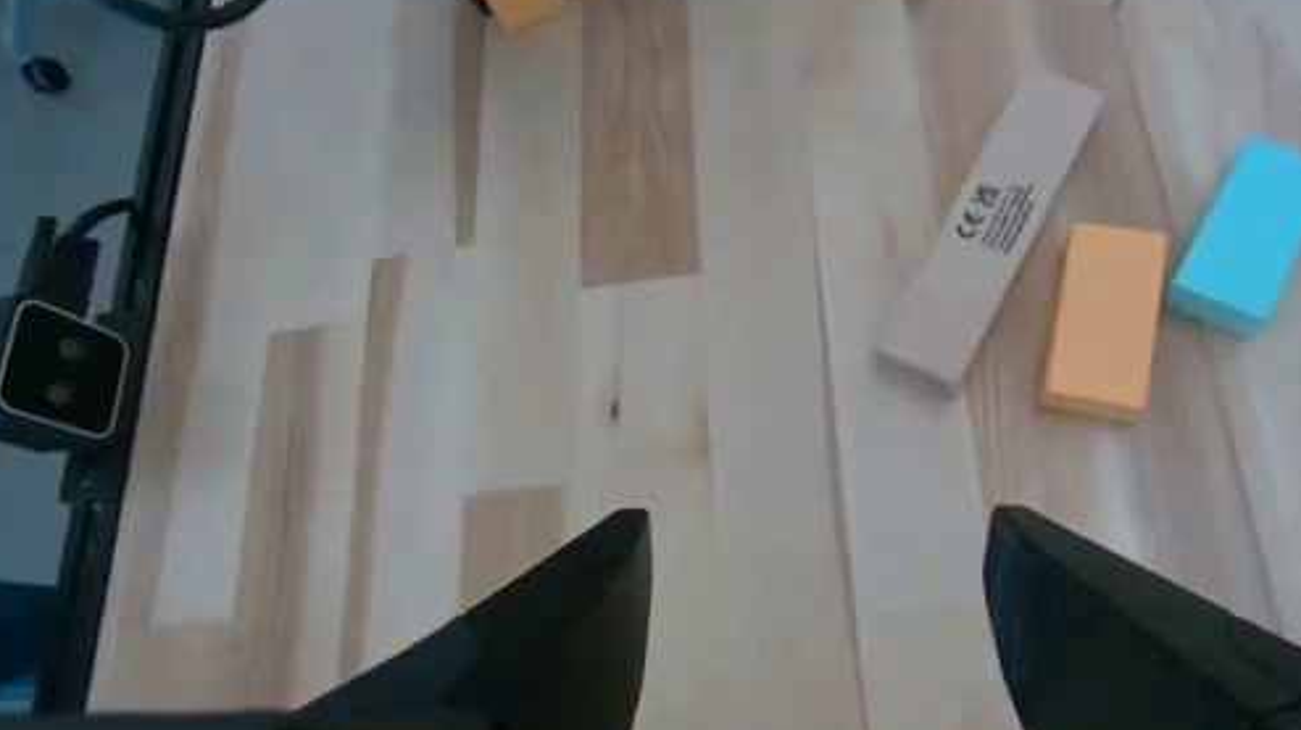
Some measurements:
Q: Does a 0.06 m opening suffice to grasp the small orange block located at x=1112, y=259 across its width? (yes/no)
A: yes
